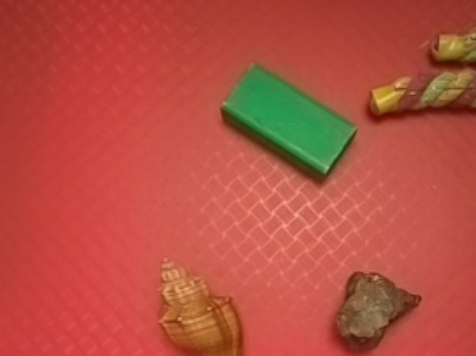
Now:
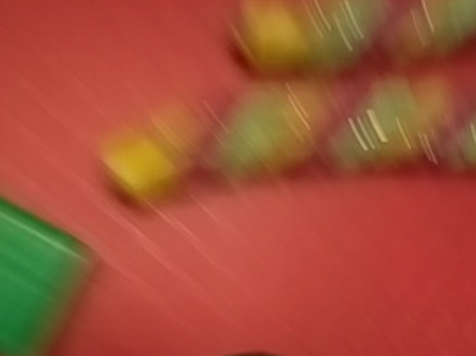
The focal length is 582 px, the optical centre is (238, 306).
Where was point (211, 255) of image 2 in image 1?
[410, 142]
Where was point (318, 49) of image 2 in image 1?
[470, 57]
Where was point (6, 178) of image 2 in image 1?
[327, 99]
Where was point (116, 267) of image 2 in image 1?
[367, 142]
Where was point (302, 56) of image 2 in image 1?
[462, 60]
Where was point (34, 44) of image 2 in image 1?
[345, 47]
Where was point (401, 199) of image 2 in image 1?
out of view
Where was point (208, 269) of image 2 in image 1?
[408, 148]
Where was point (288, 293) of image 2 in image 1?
[445, 164]
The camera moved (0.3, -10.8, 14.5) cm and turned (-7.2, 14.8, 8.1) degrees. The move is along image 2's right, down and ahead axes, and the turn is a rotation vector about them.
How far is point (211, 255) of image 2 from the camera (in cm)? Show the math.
Same point in image 1: (410, 142)
Lens distortion: small
Without the rotation = (410, 142) rotated by (7.2, -14.8, -8.1) degrees = (229, 55)
Shift in y = 55 - 255 = -200 px
Pixels from centre = 55 - 306 = -251 px
Depth = (focal length · move down - pixels from centre · move ahead) / shift = (582 · (-10.8) - (-251) · 14.5) / (-200) = (-6285.6 - (-3639.5)) / (-200) = -2646.1 / (-200) = 13.2 cm
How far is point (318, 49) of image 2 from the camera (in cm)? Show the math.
Same point in image 1: (470, 57)
Lens distortion: too large to triangulate
Depth by eye ≈ 12.7 cm
